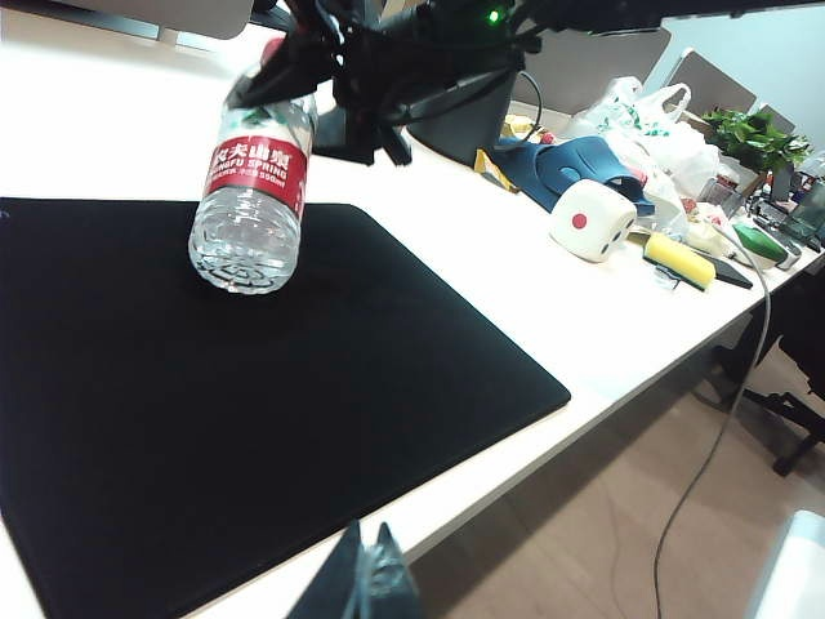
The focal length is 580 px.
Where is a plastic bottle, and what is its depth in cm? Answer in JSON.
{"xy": [245, 239], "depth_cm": 34.3}
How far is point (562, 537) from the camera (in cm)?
140.9
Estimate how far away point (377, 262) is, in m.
0.498
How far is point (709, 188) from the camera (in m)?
1.384
